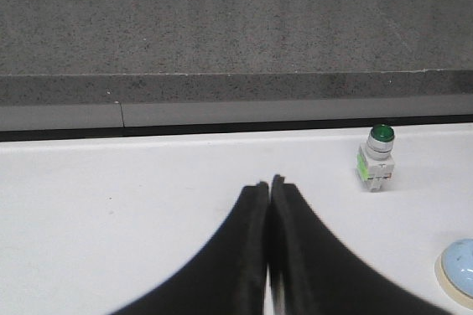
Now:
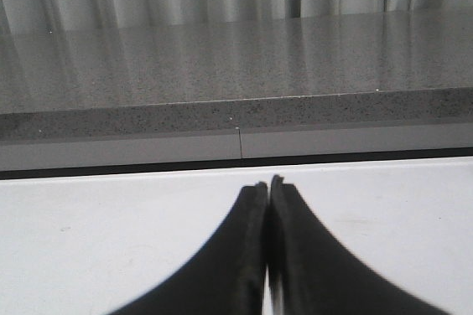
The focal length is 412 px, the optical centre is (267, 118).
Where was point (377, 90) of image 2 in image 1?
[269, 70]
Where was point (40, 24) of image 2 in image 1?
out of view
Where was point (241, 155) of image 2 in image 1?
[123, 124]
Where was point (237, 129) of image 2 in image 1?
[117, 103]
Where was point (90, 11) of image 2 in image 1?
out of view
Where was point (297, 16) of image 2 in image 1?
out of view
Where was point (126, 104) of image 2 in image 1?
out of view
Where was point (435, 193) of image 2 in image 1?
[311, 175]
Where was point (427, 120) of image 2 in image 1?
[313, 99]
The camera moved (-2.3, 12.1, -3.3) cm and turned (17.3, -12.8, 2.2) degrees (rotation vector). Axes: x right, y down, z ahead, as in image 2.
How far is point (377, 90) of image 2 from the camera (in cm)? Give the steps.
In image 1: (269, 70)
Lens distortion: small
Corrected for the turn = (269, 70) rotated by (-17.3, 12.8, -2.2) degrees = (364, 195)
Disparity in y = 195 - 90 = 105 px
Pixels from centre = 195 - 118 = 77 px
Depth = (focal length * move down - pixels from centre * move ahead) / disparity = (412 * 12.1 - 77 * (-3.3)) / 105 = (4985.2 - (-254.1)) / 105 = 5239.3 / 105 = 49.9 cm
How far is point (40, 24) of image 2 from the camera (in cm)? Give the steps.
In image 1: out of view, so can't triangulate
Depth ≈ 108.2 cm
